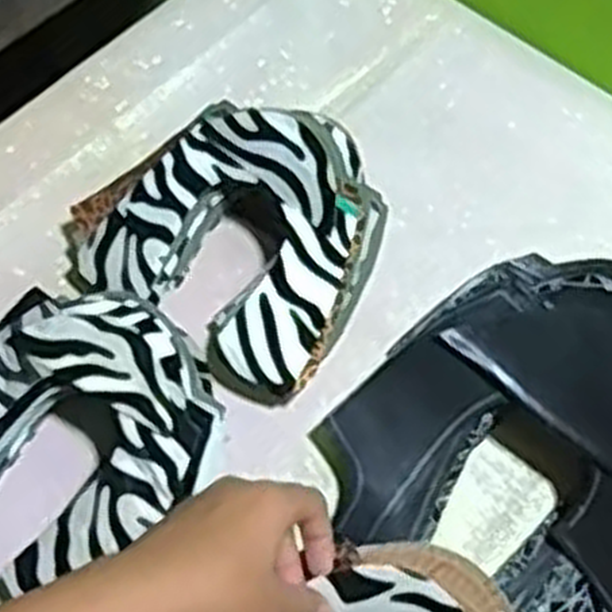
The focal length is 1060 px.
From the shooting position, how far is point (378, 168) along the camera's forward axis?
2.407 feet

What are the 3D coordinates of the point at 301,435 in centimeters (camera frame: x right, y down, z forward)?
(-0.3, 7.7, 64.0)

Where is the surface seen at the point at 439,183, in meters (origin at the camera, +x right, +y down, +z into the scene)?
(0.092, -0.085, 0.739)

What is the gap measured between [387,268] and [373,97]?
15.2 centimetres

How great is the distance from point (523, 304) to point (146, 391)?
209 millimetres

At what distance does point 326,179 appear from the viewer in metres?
0.631

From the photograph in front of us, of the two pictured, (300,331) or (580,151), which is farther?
(580,151)

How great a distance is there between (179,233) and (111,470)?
160 millimetres

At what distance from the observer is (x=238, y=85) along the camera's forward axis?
76.5 cm

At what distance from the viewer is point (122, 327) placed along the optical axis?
22.47 inches

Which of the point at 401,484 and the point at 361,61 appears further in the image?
the point at 361,61

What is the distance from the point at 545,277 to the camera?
613 mm

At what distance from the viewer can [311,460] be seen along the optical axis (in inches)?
24.85

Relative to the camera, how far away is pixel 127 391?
0.559 meters

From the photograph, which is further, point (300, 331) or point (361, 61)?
point (361, 61)

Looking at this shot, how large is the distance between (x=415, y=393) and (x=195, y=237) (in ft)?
0.575

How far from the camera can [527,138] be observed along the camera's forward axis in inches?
30.34

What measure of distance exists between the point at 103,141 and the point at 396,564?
1.190 feet

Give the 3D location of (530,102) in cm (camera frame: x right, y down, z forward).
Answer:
(16.5, -15.1, 78.9)

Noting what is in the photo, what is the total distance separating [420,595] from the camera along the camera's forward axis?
1.693 feet

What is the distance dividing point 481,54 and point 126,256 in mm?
338
